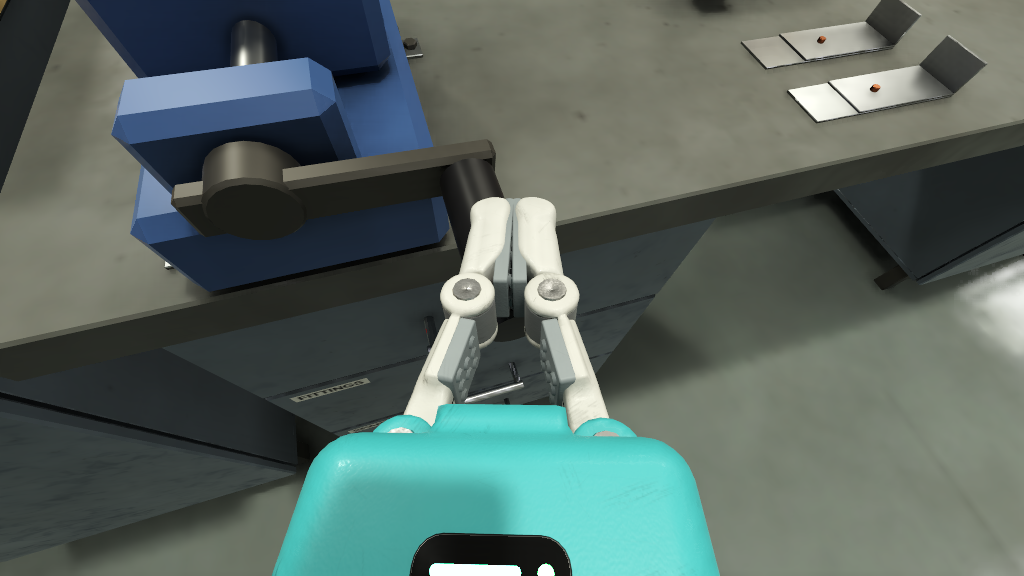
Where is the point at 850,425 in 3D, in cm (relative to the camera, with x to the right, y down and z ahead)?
(88.2, 35.8, 106.0)

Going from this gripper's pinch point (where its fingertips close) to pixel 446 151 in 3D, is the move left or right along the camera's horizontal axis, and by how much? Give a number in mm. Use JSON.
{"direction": "left", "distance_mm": 25}

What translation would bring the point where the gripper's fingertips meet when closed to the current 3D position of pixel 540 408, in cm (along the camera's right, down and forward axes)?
(0.4, 3.4, -5.3)

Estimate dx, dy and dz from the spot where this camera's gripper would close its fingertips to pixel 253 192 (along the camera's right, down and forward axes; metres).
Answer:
(-0.085, -0.017, 0.014)

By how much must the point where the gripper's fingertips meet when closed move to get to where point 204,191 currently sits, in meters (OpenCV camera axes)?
(-0.099, -0.017, 0.011)

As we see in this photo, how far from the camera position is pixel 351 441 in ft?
0.198

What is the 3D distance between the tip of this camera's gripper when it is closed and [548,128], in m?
0.213

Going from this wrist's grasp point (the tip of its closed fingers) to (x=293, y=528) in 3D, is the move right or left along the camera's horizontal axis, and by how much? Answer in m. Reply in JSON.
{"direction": "left", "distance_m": 0.029}

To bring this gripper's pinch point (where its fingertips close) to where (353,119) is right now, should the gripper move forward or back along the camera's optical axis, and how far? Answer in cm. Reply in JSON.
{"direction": "forward", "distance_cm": 9.1}

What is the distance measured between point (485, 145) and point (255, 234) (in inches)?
3.59

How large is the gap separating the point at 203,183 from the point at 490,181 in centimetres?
9.4

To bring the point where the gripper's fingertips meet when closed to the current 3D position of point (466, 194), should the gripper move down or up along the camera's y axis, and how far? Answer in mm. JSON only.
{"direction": "up", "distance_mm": 18}

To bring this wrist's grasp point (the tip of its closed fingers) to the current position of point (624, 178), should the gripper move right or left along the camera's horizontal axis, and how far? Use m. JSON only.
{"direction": "right", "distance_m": 0.078}

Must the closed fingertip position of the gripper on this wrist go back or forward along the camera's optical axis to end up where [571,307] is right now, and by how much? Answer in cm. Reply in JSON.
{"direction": "back", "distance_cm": 2.7}

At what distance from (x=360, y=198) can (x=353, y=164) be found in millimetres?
13

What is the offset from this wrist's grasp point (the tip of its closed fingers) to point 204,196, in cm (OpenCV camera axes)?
(-9.9, -1.5, 1.1)

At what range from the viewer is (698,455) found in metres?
1.006

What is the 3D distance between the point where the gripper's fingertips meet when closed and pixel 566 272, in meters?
0.304

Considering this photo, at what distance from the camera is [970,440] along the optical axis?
1057 mm

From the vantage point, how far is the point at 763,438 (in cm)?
103.3
